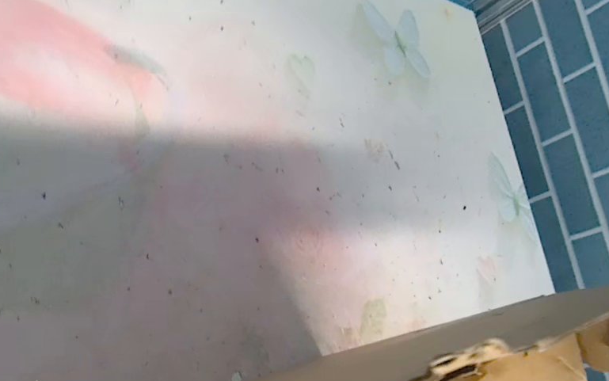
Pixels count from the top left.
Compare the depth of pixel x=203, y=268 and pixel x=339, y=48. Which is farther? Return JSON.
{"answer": "pixel x=339, y=48"}
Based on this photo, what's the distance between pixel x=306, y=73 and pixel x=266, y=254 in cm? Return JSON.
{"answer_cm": 19}
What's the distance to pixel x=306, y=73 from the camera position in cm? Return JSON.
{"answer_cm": 55}
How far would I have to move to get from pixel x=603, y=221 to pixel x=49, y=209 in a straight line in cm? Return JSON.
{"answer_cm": 74}
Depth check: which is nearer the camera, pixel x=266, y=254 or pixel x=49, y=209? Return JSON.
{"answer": "pixel x=49, y=209"}
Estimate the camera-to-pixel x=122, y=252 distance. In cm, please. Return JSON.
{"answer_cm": 33}
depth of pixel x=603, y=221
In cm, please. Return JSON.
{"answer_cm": 83}
